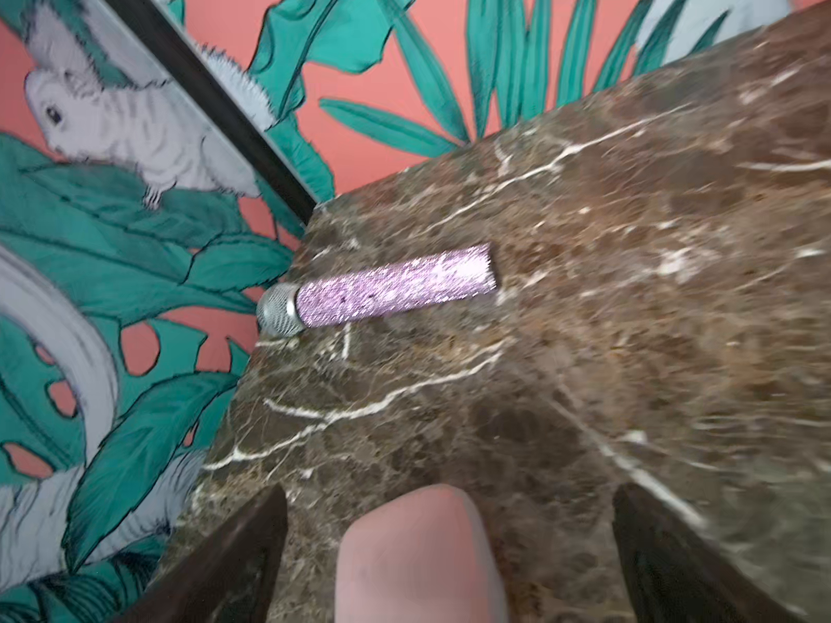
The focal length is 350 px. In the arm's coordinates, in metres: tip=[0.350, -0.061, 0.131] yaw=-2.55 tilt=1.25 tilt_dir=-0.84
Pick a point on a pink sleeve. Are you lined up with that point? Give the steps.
Pink sleeve: at (419, 556)
Spot straight below the gripper: (535, 566)
Error right in the image ≈ -0.043 m
Error up in the image ≈ 0.001 m
Image right, in the arm's axes = (cos(yaw), sin(yaw)) = (cos(-2.55), sin(-2.55)) = (-0.830, -0.558)
Image up, in the arm's axes = (-sin(yaw), cos(yaw)) = (0.558, -0.830)
Move = error right · image right + error up · image up = -0.043 · (-0.830, -0.558) + 0.001 · (0.558, -0.830) = (0.036, 0.023) m
Target = tip + move = (0.350, -0.061) + (0.036, 0.023) = (0.386, -0.038) m
Length of the move = √(0.036² + 0.023²) = 0.043 m
Lined up (within 0.02 m)? 0.043 ≥ 0.02, so no
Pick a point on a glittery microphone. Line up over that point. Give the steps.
Glittery microphone: at (394, 286)
Spot straight below the gripper: (535, 566)
Error right in the image ≈ -0.075 m
Error up in the image ≈ 0.176 m
Image right, in the arm's axes = (cos(yaw), sin(yaw)) = (cos(-2.55), sin(-2.55)) = (-0.830, -0.558)
Image up, in the arm's axes = (-sin(yaw), cos(yaw)) = (0.558, -0.830)
Move = error right · image right + error up · image up = -0.075 · (-0.830, -0.558) + 0.176 · (0.558, -0.830) = (0.160, -0.104) m
Target = tip + move = (0.350, -0.061) + (0.160, -0.104) = (0.510, -0.165) m
Length of the move = √(0.160² + (-0.104)²) = 0.191 m
Lined up already (within 0.02 m)? 0.191 ≥ 0.02, so no
